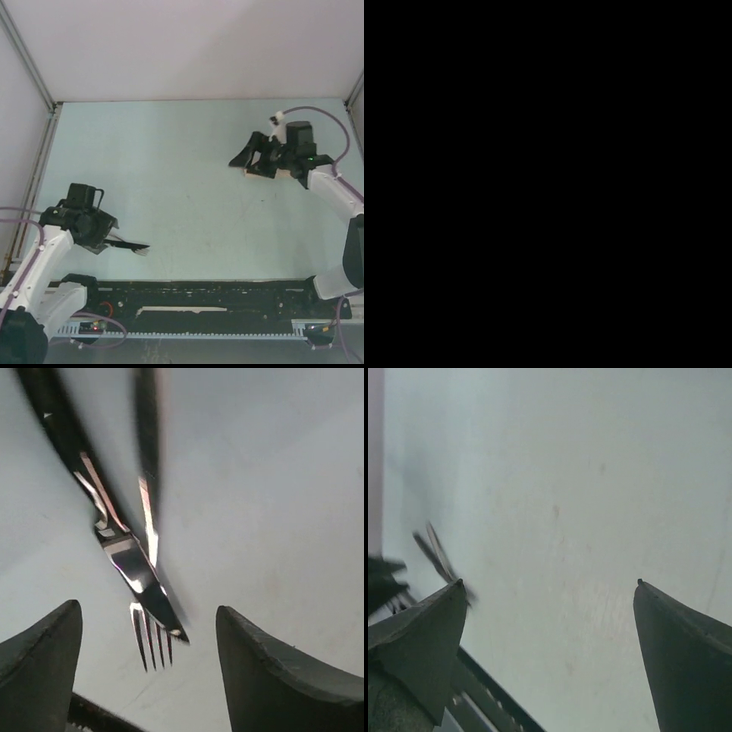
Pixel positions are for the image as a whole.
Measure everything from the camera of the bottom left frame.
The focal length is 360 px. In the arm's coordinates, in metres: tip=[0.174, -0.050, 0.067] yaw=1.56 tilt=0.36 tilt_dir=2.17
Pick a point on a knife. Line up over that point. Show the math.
Knife: at (127, 558)
Going straight down, the gripper lands at: (113, 536)
Gap right in the picture ≈ 0.008 m
Gap up in the picture ≈ -0.016 m
Picture right, in the arm's axes = (cos(yaw), sin(yaw)) = (cos(1.56), sin(1.56)) = (0.011, 1.000)
Picture up, in the arm's axes = (-sin(yaw), cos(yaw)) = (-1.000, 0.011)
Move = gap right × picture right + gap up × picture up = 0.008 × (0.011, 1.000) + (-0.016) × (-1.000, 0.011) = (0.016, 0.008) m
Goal = tip + move = (0.174, -0.050) + (0.016, 0.008) = (0.190, -0.042) m
Length of the move = √(0.016² + 0.008²) = 0.018 m
Lined up before moving (within 0.02 m)? 0.018 < 0.02, so yes
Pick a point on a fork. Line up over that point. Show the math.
Fork: at (157, 644)
Going straight down, the gripper lands at: (113, 536)
Gap right in the picture ≈ 0.027 m
Gap up in the picture ≈ -0.104 m
Picture right, in the arm's axes = (cos(yaw), sin(yaw)) = (cos(1.56), sin(1.56)) = (0.011, 1.000)
Picture up, in the arm's axes = (-sin(yaw), cos(yaw)) = (-1.000, 0.011)
Move = gap right × picture right + gap up × picture up = 0.027 × (0.011, 1.000) + (-0.104) × (-1.000, 0.011) = (0.104, 0.026) m
Goal = tip + move = (0.174, -0.050) + (0.104, 0.026) = (0.278, -0.024) m
Length of the move = √(0.104² + 0.026²) = 0.107 m
Lined up before moving (within 0.02 m)? 0.107 ≥ 0.02, so no
